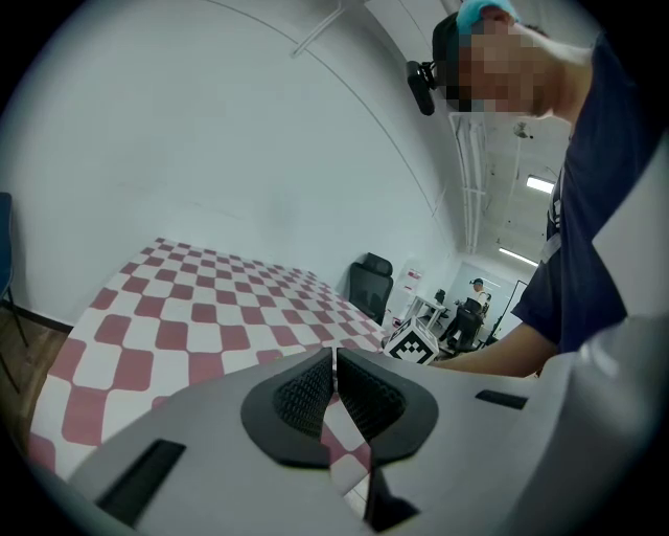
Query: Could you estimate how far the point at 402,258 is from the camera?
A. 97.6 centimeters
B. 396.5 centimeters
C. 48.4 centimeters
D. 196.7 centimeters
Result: D. 196.7 centimeters
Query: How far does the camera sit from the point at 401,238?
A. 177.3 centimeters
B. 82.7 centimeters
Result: A. 177.3 centimeters
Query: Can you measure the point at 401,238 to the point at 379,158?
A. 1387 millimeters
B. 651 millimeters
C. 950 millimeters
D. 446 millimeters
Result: C. 950 millimeters
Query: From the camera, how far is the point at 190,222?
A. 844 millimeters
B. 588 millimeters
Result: B. 588 millimeters
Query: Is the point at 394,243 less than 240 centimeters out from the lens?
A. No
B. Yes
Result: B. Yes
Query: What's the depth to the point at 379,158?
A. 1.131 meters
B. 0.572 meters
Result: A. 1.131 meters
